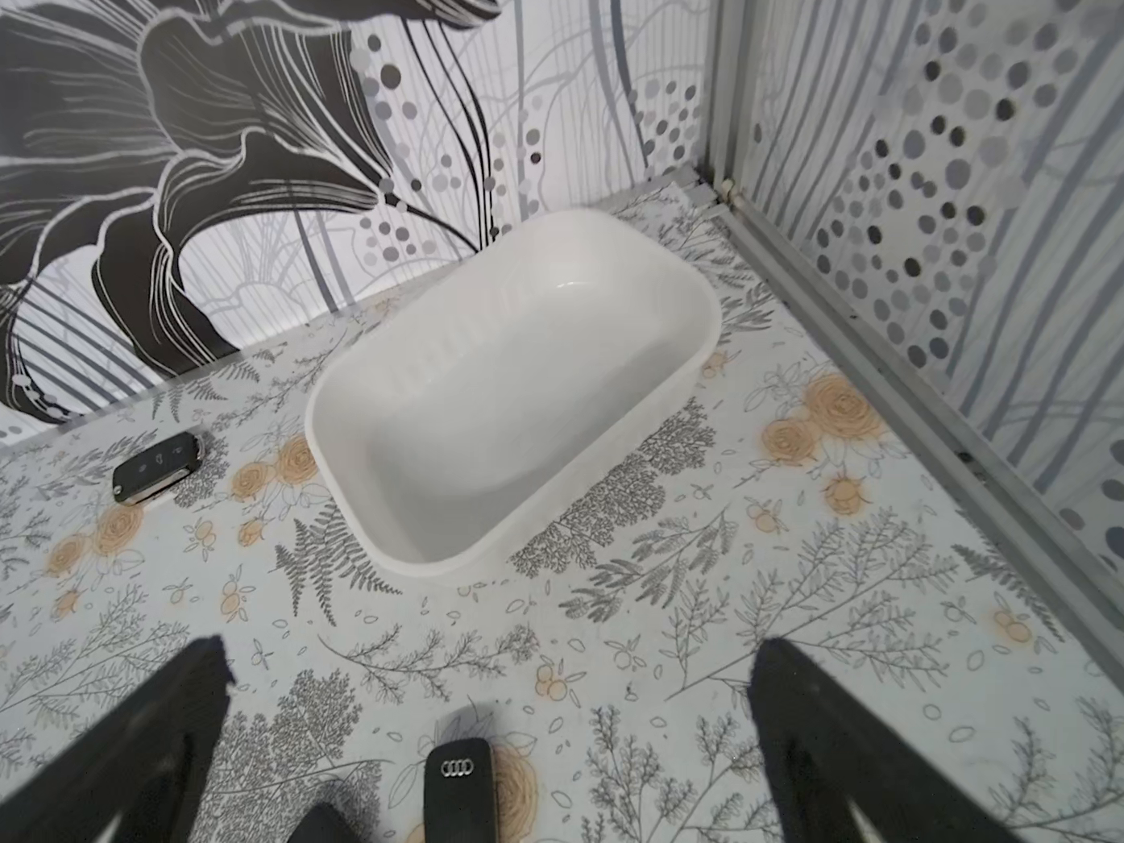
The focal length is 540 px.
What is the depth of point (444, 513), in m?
0.354
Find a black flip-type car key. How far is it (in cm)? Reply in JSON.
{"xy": [460, 764], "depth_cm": 25.7}
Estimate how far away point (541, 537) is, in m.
0.331
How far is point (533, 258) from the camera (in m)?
0.414
